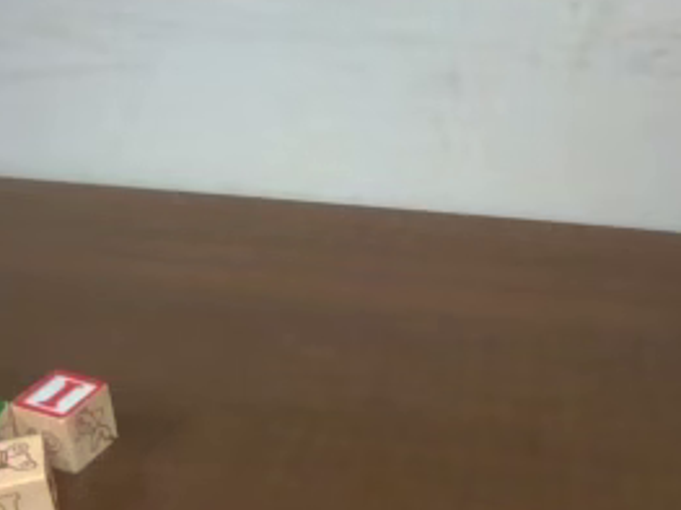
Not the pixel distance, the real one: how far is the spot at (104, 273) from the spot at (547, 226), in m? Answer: ~0.311 metres.
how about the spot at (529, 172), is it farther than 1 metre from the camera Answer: No.
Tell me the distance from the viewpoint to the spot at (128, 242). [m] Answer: ~0.602 metres.
